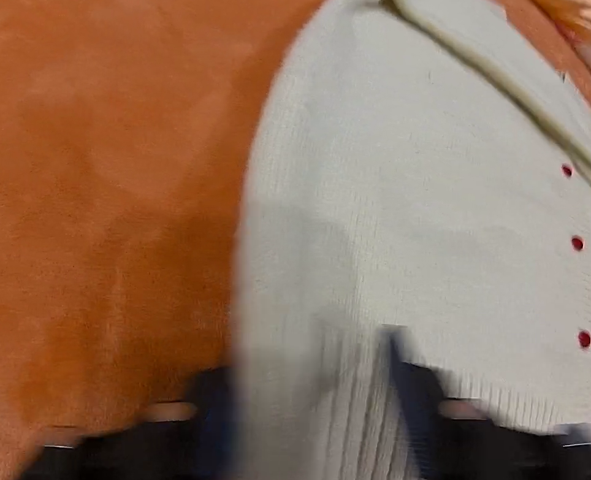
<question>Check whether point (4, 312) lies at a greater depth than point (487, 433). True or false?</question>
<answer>true</answer>
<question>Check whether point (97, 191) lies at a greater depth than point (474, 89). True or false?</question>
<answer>false</answer>
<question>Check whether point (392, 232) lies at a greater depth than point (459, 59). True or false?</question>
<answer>false</answer>
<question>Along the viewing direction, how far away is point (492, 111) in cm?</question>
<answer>24.6</answer>
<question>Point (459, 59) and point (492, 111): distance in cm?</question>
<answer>5.2</answer>
